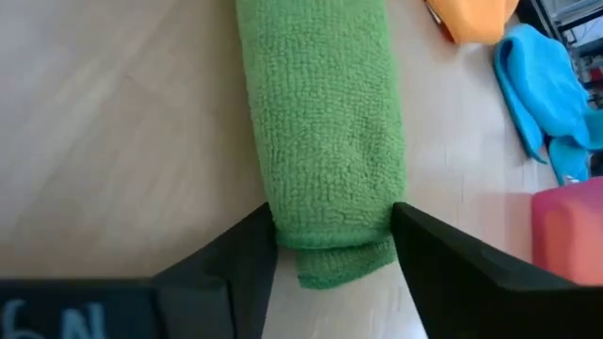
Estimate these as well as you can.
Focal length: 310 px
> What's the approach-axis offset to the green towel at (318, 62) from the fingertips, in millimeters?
7mm.
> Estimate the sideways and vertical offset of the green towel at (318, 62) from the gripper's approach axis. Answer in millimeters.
5mm left, 54mm up.
